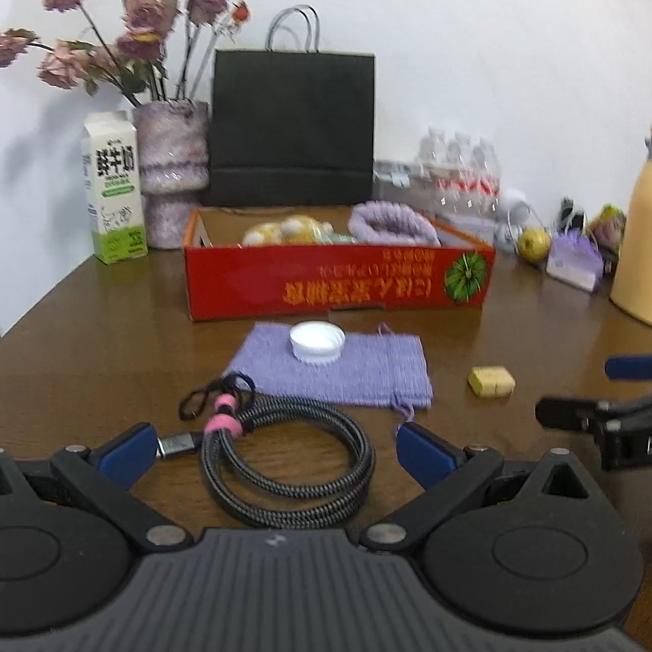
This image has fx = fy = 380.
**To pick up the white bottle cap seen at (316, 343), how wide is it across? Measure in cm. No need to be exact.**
approximately 4 centimetres

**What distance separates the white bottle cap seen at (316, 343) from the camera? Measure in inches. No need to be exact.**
approximately 11 inches

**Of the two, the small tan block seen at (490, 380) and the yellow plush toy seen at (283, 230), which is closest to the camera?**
the small tan block

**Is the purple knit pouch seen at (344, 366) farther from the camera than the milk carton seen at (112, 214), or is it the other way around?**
the milk carton

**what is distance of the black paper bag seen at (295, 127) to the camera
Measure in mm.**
approximately 517 millimetres

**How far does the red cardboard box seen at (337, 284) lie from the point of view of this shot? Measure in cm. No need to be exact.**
approximately 35 centimetres

